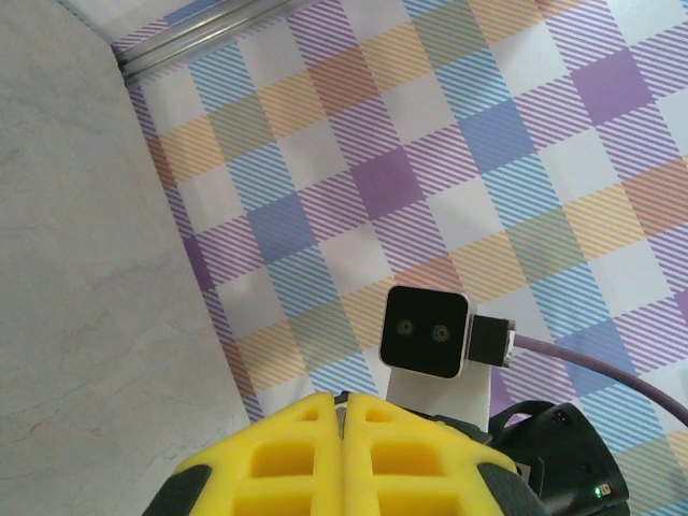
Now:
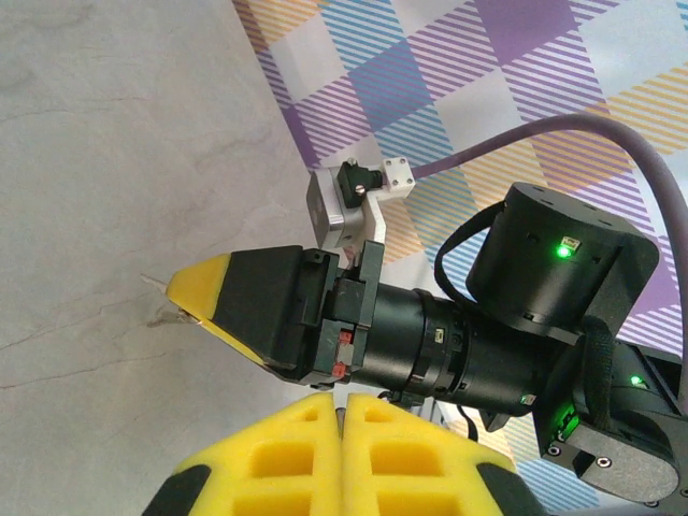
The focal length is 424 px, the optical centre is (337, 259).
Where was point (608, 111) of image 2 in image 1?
[451, 260]
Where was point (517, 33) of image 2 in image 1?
[382, 198]
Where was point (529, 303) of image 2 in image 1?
moved
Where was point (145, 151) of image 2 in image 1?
[47, 274]
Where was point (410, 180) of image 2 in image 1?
moved
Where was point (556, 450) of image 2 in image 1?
moved
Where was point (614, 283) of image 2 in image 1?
moved
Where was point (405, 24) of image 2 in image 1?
[296, 181]
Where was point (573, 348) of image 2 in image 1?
moved
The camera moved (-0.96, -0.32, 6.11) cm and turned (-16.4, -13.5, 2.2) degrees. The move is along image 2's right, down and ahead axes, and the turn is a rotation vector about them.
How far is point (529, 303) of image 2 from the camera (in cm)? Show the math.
Same point in image 1: it moved, so can't triangulate
Estimated depth: about 19.5 cm
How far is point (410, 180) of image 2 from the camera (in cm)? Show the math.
Same point in image 1: it moved, so can't triangulate
Estimated depth: about 24.2 cm
